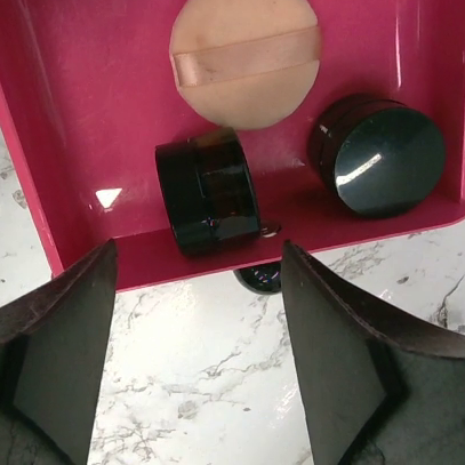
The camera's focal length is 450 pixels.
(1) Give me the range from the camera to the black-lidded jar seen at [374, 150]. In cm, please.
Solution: The depth is 17 centimeters.
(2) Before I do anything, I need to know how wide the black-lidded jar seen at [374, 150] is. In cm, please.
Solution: roughly 5 centimeters
